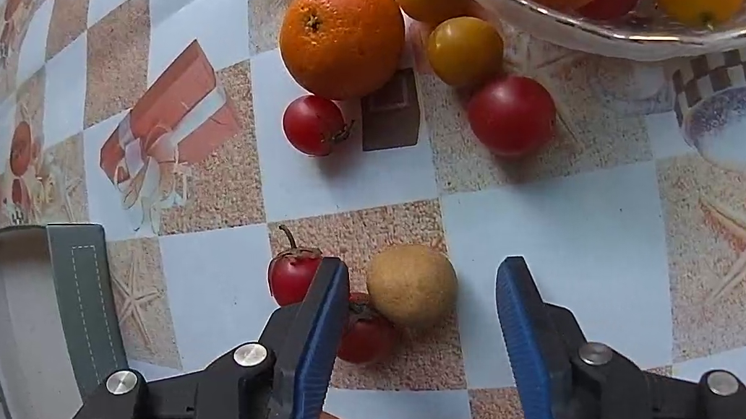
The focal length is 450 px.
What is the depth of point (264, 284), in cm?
15.4
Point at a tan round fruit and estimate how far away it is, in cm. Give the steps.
Pixel: (409, 279)
Endpoints: (366, 286), (457, 286)
Size in the image = 457 − 366 = 91 px
Actual size ≈ 2.5 cm
Distance = focal length × actual size / size in the image = 450 × 2.5 / 91 = 12.4 cm
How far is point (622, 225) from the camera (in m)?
0.118
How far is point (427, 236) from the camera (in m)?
0.136
